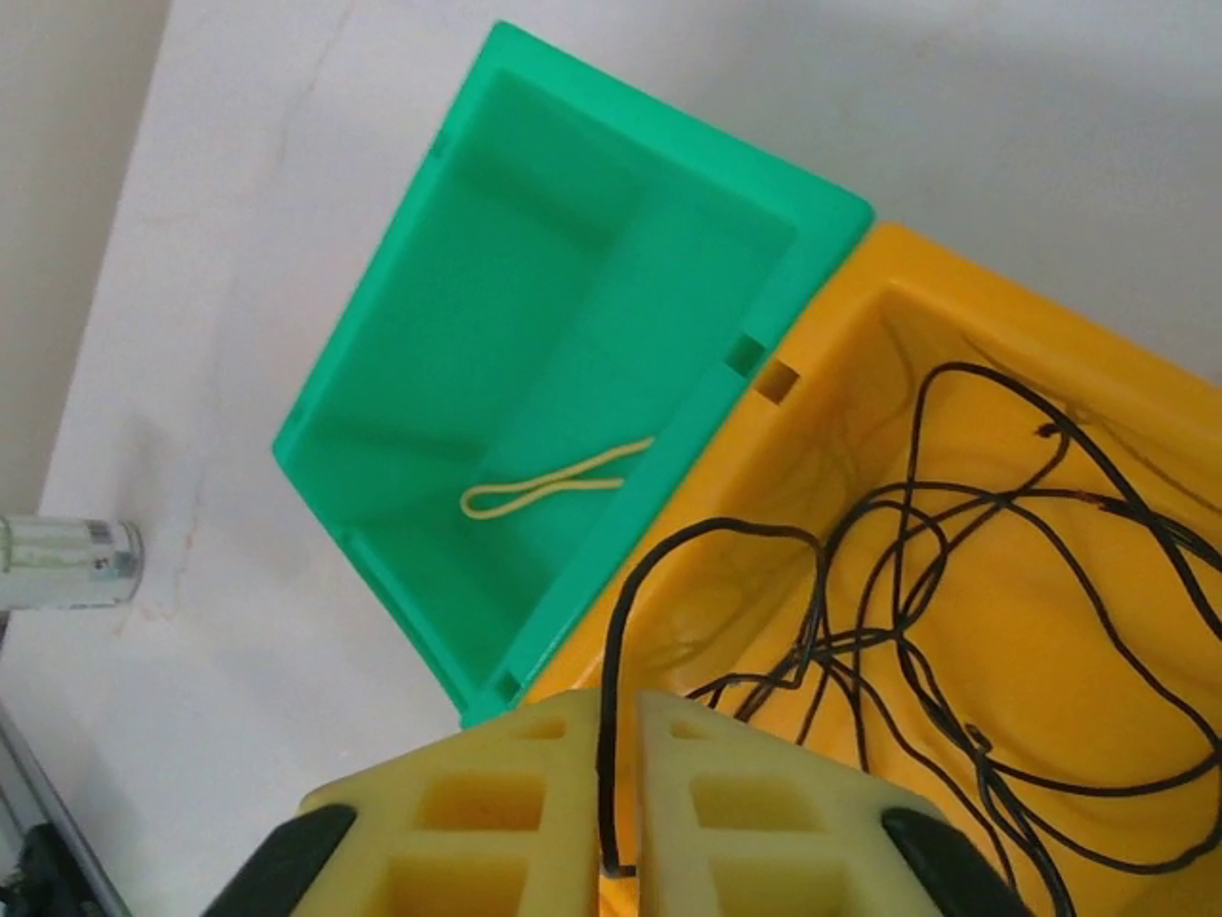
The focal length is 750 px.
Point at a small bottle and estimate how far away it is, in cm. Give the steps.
Pixel: (58, 562)
Edges: (71, 520), (71, 606)
Span in the image = 606 − 520 = 86 px
Real span ≈ 4.6 cm
Distance = focal length × real span / span in the image = 750 × 4.6 / 86 = 40.1 cm
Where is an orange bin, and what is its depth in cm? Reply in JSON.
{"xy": [1012, 639], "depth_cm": 17.8}
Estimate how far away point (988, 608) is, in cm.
18.2
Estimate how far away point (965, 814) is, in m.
0.18
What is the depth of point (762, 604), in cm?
19.7
